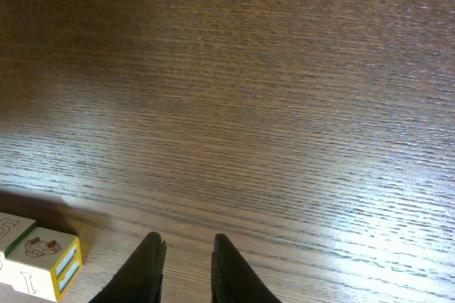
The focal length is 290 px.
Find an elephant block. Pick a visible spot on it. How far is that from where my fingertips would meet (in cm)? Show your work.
Where the fingertips would meet: pixel (184, 247), depth ≈ 9.5 cm
Elephant block: pixel (43, 263), depth ≈ 16.8 cm
Ahead = object depth − fingertip depth = 16.8 − 9.5 = 7.3 cm
Right of the fingertips ≈ -8.2 cm
Down from the fingertips ≈ 3.6 cm
Total distance = √(ahead² + right² + down²) = √(7.3² + (-8.2)² + 3.6²) = 11.6 cm
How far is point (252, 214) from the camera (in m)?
0.15
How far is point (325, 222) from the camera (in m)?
0.14
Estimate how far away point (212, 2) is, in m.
0.12
